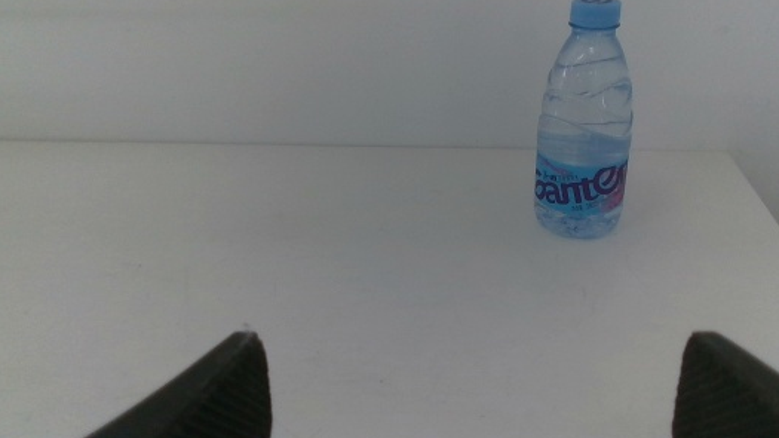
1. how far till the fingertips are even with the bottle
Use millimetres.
336
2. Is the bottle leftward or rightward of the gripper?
right
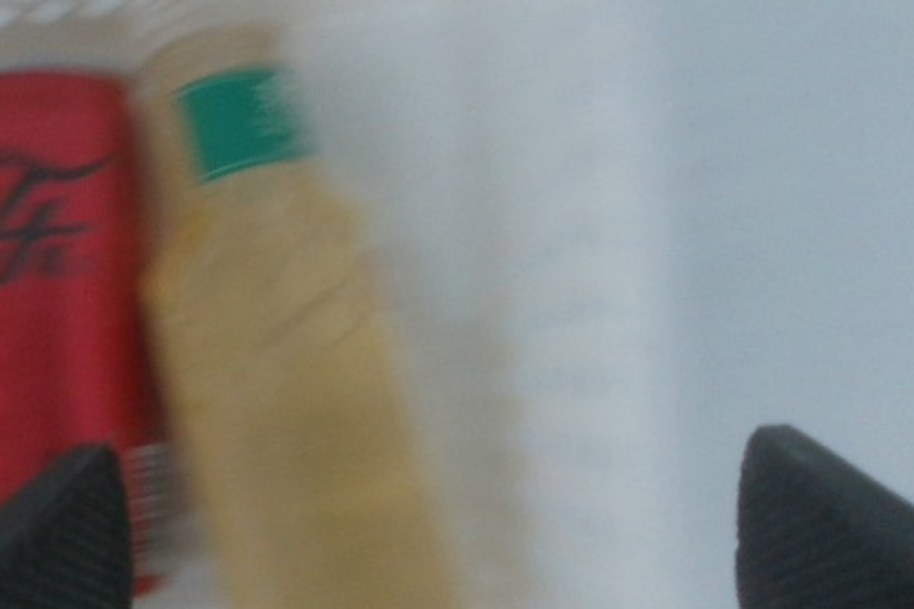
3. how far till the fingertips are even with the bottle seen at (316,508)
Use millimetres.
97
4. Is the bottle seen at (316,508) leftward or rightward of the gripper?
left
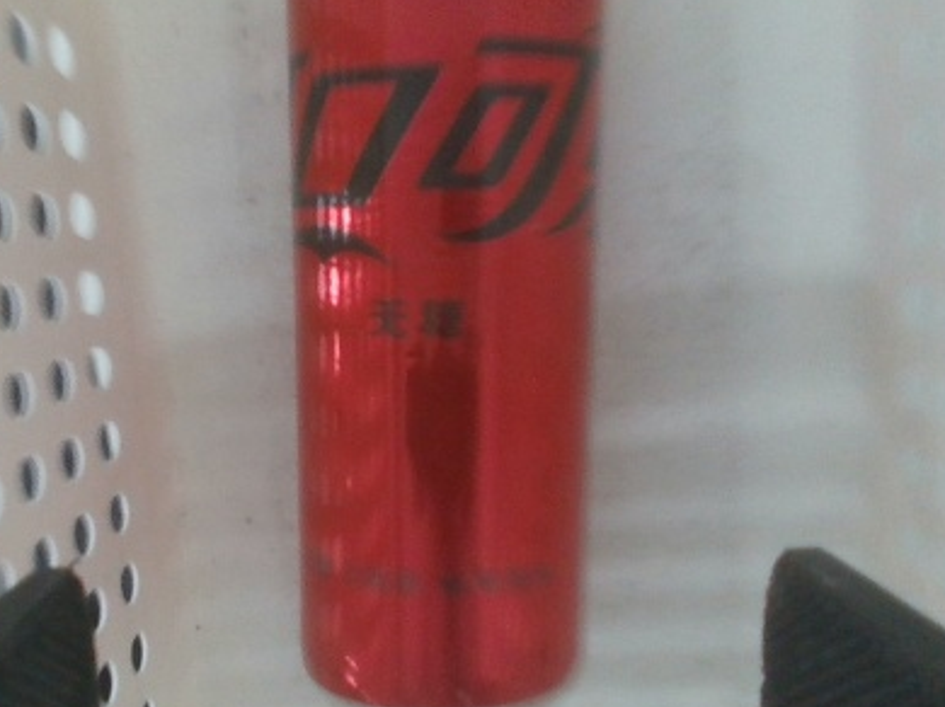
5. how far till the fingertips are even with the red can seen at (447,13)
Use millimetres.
77
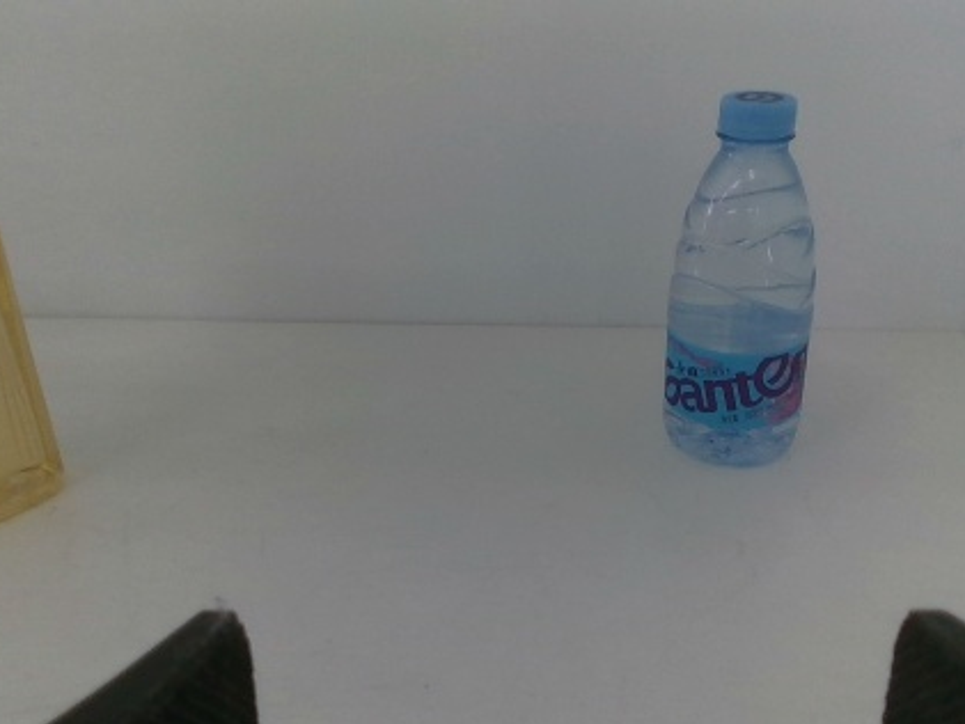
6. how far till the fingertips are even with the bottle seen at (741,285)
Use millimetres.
335
